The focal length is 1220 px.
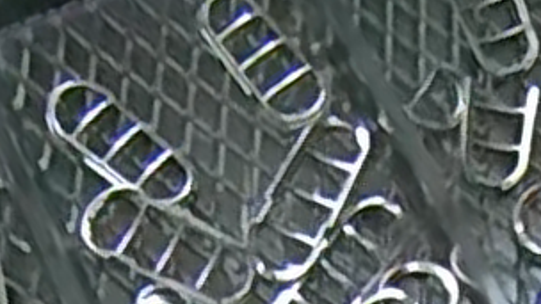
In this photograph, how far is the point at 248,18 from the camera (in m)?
0.386

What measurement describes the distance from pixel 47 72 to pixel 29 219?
0.050 meters

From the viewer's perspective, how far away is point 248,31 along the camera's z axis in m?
0.386

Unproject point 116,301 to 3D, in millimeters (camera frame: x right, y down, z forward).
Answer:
(-44, 43, 353)

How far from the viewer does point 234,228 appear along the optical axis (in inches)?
14.28

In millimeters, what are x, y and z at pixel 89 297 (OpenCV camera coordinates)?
(-52, 42, 351)

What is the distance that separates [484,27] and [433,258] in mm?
80

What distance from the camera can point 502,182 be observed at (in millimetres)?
363

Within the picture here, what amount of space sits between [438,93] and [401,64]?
0.015 metres

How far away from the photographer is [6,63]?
38.2 cm

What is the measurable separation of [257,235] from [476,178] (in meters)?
0.068

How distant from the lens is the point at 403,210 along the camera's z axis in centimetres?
36.0

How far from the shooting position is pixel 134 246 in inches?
14.09

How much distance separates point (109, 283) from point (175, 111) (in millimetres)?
59

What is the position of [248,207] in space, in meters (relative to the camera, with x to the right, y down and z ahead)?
(-0.007, 0.016, 0.365)

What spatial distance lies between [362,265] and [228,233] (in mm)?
40

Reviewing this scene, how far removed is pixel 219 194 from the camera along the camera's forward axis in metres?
0.366

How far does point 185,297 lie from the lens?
1.137ft
